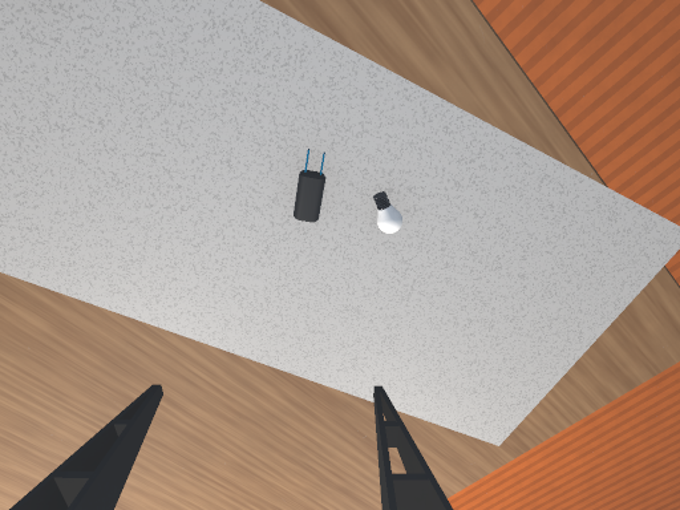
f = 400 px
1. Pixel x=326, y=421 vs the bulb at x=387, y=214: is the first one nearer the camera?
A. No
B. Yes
A. No
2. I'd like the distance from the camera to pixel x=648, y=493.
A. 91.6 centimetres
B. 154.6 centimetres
B. 154.6 centimetres
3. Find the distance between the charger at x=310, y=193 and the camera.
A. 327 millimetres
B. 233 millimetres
A. 327 millimetres
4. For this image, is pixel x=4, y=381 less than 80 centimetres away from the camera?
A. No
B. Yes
B. Yes
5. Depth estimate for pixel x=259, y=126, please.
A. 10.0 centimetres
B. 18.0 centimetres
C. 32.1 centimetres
C. 32.1 centimetres
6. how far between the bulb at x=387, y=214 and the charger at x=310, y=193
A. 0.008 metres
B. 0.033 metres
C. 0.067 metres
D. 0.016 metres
C. 0.067 metres
